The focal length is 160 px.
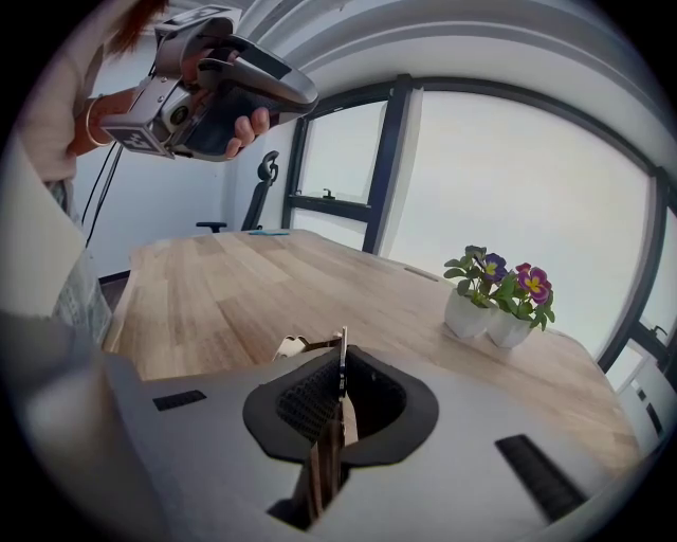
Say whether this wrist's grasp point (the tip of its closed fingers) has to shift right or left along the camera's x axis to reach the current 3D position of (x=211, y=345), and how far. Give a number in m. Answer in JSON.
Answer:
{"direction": "left", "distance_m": 0.148}

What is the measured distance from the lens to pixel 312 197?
120.3 centimetres

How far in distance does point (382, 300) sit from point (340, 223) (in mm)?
892

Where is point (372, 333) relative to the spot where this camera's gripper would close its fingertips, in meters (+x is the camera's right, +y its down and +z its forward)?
(0.049, 0.042, 0.116)

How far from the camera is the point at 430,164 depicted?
0.717 m

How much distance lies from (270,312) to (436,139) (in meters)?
1.081

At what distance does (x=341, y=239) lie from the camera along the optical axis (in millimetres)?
1137

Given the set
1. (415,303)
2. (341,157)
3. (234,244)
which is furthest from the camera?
(341,157)

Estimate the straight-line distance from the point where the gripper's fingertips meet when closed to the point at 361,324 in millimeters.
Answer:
139

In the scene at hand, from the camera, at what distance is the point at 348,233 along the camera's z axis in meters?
1.085

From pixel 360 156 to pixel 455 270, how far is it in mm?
1009

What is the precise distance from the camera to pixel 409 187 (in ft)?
2.691

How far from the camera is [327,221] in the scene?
46.54 inches

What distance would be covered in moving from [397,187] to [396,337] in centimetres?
89.1

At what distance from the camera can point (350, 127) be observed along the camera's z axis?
89.0cm

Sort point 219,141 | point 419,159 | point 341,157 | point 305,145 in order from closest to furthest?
point 219,141 → point 419,159 → point 341,157 → point 305,145

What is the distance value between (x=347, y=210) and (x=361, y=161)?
0.337 metres

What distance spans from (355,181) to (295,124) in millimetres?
854

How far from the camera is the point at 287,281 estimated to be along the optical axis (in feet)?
1.039

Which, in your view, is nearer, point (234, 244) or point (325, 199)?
point (234, 244)

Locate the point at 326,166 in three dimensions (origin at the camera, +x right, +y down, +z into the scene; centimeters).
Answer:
(-13.7, -78.7, 109.7)

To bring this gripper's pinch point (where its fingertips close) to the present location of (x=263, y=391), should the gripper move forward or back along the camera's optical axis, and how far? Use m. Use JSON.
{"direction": "back", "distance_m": 0.051}

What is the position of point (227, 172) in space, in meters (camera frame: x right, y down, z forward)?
(-1.227, -1.026, 1.307)

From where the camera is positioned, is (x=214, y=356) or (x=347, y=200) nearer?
(x=214, y=356)

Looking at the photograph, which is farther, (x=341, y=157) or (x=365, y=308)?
(x=341, y=157)

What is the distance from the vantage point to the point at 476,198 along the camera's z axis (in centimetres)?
61.6

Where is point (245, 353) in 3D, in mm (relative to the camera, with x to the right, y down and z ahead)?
(-111, 94, 151)
